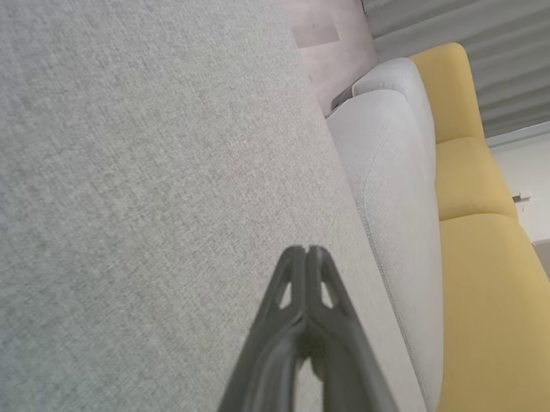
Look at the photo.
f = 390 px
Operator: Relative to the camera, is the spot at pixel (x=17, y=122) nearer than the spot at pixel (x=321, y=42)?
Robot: yes
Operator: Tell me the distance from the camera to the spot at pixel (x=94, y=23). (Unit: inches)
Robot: Depth: 5.8 inches.
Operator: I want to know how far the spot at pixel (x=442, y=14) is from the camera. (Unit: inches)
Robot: Roughly 120.6 inches.
